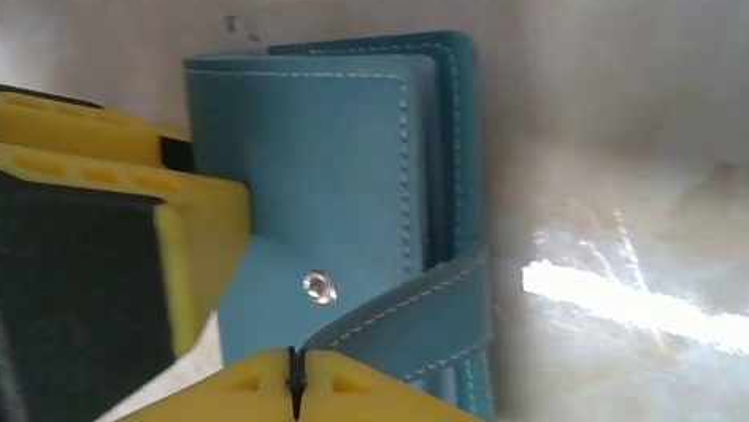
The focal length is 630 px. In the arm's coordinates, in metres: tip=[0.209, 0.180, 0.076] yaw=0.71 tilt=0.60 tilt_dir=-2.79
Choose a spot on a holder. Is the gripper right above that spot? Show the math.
Holder: pixel (327, 175)
Spot straight below the gripper: (354, 332)
Error right in the picture ≈ -0.020 m
Error up in the picture ≈ 0.018 m
Picture right, in the arm's axes = (cos(yaw), sin(yaw)) = (cos(0.71), sin(0.71)) = (0.758, 0.652)
Picture up, in the arm's axes = (-sin(yaw), cos(yaw)) = (-0.652, 0.758)
Move = error right × picture right + error up × picture up = -0.020 × (0.758, 0.652) + 0.018 × (-0.652, 0.758) = (-0.027, 0.001) m
Target = tip + move = (0.209, 0.180) + (-0.027, 0.001) = (0.182, 0.181) m
Length of the move = √((-0.027)² + 0.001²) = 0.027 m
Lined up (within 0.02 m)? 0.027 ≥ 0.02, so no
